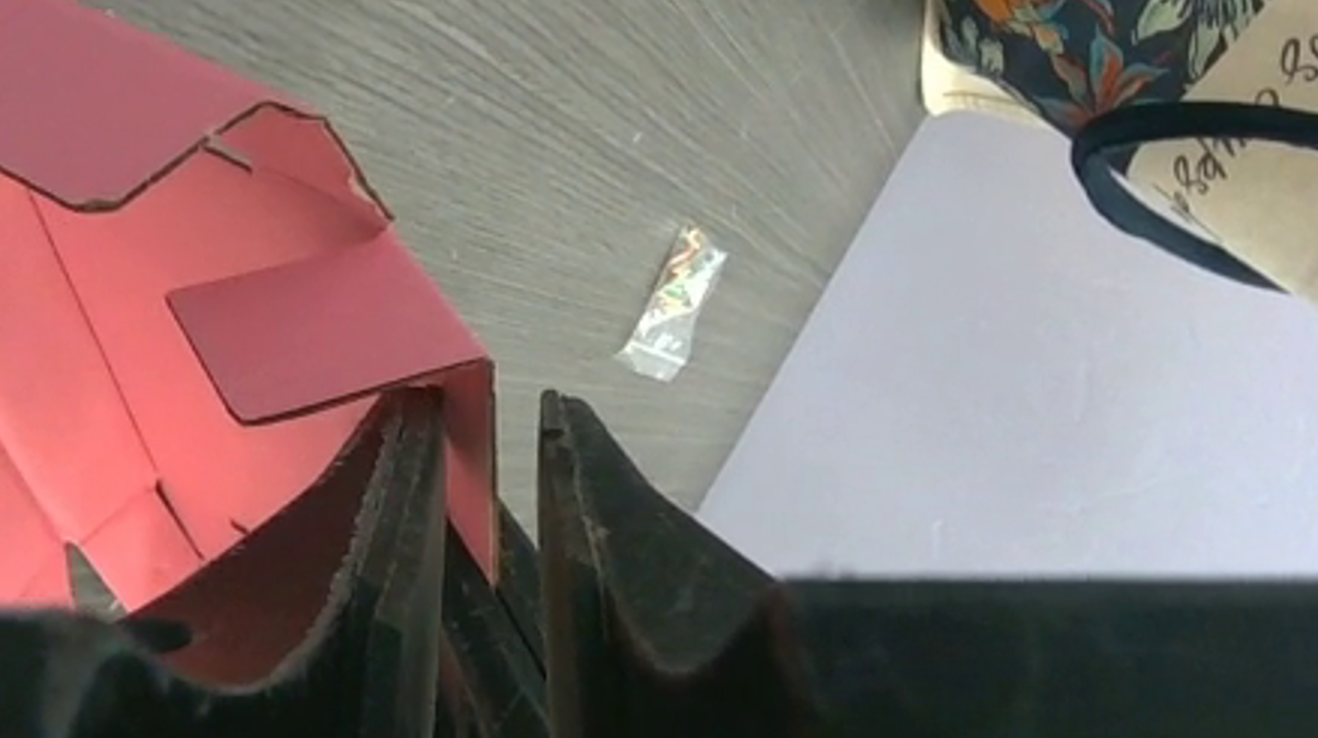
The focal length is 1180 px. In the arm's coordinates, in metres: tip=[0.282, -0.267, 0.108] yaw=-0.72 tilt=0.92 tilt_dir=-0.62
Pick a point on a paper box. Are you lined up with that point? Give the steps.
Paper box: at (25, 289)
Where the gripper would land if lowered vertically: (139, 212)
Gap right in the image ~ -0.009 m
Gap up in the image ~ -0.026 m
Image right, in the arm's axes = (cos(yaw), sin(yaw)) = (cos(-0.72), sin(-0.72)) = (0.752, -0.659)
Image up, in the arm's axes = (-sin(yaw), cos(yaw)) = (0.659, 0.752)
Move = gap right * image right + gap up * image up = -0.009 * (0.752, -0.659) + (-0.026) * (0.659, 0.752) = (-0.024, -0.014) m
New position = tip + move = (0.282, -0.267) + (-0.024, -0.014) = (0.258, -0.281) m
Distance to move = sqrt((-0.024)**2 + (-0.014)**2) = 0.028 m
Lined up (within 0.02 m)? 0.028 >= 0.02, so no
